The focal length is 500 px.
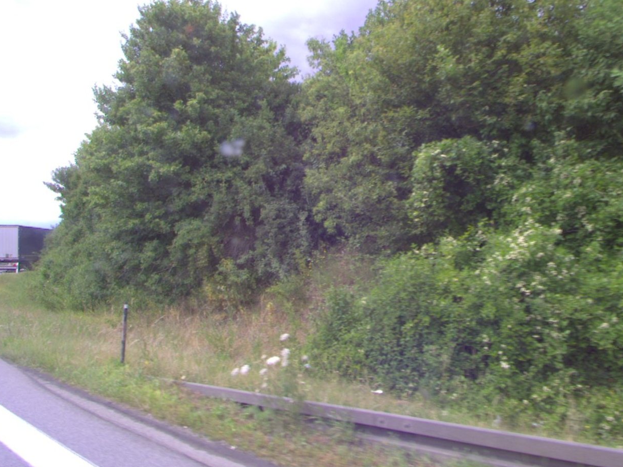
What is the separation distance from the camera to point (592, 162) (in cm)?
700

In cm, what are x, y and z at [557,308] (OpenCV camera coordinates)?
(293, 86, 572)

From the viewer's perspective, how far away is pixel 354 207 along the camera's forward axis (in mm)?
10584

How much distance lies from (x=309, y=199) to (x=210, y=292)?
323 cm

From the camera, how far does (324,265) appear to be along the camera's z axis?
1169 cm

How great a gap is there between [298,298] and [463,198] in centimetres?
423

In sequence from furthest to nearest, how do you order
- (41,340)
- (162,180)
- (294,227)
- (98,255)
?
(98,255) > (162,180) > (294,227) > (41,340)

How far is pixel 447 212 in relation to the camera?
805 centimetres

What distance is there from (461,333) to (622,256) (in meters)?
2.42

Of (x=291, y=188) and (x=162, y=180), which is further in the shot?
(x=162, y=180)

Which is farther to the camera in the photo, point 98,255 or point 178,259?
point 98,255

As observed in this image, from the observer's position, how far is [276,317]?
10530mm

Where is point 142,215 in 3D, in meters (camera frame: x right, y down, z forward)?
(-5.00, -0.51, 15.39)

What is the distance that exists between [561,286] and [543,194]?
1.75 meters

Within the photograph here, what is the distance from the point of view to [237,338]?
9742mm

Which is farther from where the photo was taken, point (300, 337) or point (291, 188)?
point (291, 188)

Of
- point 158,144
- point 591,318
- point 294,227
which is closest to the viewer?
point 591,318

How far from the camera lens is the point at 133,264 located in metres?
14.0

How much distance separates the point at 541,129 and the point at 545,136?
129mm

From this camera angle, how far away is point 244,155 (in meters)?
13.1

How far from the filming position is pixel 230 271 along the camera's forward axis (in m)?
11.7

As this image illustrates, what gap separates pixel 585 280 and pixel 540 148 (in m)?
2.40

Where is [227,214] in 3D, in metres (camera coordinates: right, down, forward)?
(-2.02, -0.44, 12.53)
